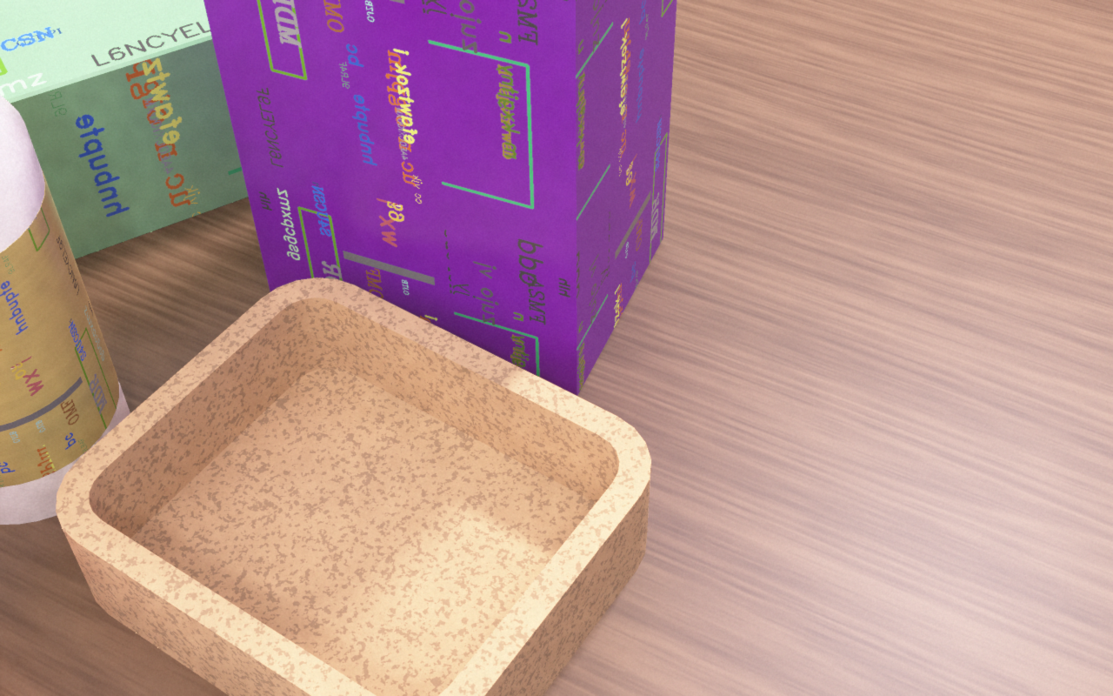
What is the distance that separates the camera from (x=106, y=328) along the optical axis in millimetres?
393

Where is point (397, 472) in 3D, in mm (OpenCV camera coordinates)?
(-40, 31, 353)

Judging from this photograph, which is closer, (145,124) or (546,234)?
(546,234)

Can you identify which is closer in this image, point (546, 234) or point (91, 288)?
point (546, 234)

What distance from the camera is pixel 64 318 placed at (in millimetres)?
320

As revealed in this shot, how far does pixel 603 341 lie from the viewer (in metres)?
0.382

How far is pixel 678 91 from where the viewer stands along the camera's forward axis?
46.3cm

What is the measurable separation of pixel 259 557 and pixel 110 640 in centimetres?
3.8

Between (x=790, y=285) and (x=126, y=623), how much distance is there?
200mm

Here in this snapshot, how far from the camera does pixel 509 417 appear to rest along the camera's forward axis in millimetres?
344

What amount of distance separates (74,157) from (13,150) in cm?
10.0

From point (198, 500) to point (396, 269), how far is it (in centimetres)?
7.7

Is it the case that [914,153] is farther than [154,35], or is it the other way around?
[914,153]

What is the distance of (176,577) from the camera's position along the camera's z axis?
30.1cm

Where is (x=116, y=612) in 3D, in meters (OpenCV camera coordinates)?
(-0.102, 0.061, 0.325)

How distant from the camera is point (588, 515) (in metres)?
0.311

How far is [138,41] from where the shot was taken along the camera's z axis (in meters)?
0.385
